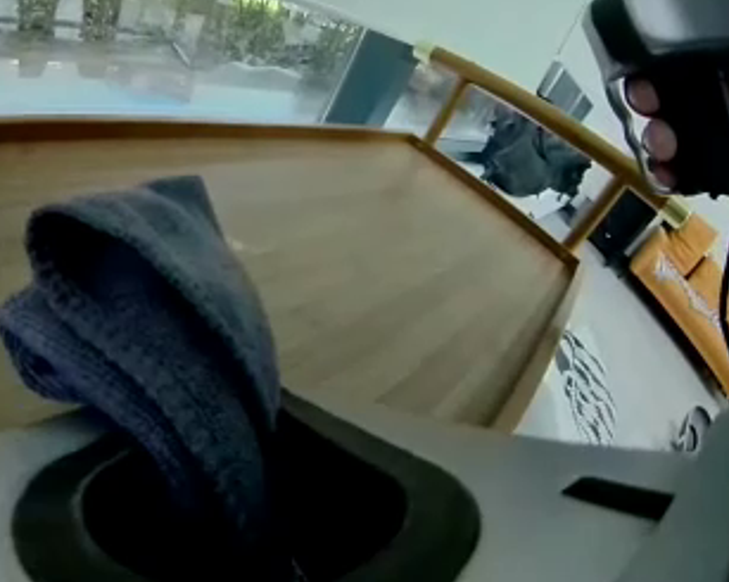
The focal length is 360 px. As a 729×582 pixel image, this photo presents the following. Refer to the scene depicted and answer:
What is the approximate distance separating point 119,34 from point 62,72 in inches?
5.29

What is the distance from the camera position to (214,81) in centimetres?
62.4

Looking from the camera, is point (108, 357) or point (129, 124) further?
point (129, 124)

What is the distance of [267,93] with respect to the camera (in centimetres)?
73.7

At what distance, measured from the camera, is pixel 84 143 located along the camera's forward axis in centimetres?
17.2

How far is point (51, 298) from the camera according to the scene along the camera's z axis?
0.061 m

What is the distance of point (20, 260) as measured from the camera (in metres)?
0.111

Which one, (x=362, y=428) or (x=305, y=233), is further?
(x=305, y=233)

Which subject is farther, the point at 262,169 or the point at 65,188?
the point at 262,169

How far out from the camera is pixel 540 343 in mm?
282

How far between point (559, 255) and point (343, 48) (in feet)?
2.223

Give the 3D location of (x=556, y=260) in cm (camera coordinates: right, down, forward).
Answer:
(23.7, -3.0, 45.4)

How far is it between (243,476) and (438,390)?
14.1 cm

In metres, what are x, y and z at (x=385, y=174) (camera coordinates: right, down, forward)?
(0.027, -0.122, 0.381)

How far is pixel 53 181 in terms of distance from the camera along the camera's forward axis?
14.3 centimetres

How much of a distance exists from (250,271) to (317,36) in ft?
2.477

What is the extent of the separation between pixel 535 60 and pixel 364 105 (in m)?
0.719

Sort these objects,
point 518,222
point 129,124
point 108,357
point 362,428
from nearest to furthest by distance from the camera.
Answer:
point 108,357
point 362,428
point 129,124
point 518,222

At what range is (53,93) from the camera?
0.419 meters

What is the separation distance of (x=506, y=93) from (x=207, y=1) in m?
0.539

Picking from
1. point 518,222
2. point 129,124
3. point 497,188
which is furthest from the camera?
point 497,188

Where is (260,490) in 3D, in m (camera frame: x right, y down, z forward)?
(-0.024, 0.053, 0.090)

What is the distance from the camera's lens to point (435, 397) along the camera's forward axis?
0.664 feet
